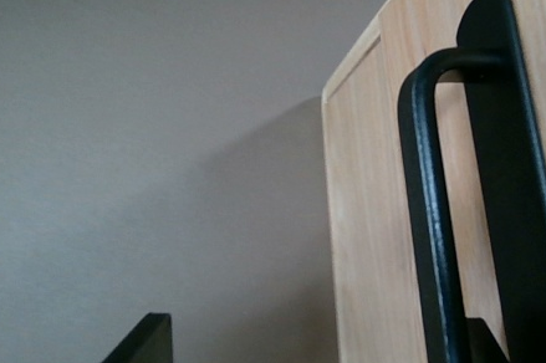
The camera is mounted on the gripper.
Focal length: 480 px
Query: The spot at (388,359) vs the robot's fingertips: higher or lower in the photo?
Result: lower
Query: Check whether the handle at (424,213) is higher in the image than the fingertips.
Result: yes
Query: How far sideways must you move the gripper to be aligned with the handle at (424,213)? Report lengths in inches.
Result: right: 1.3 in
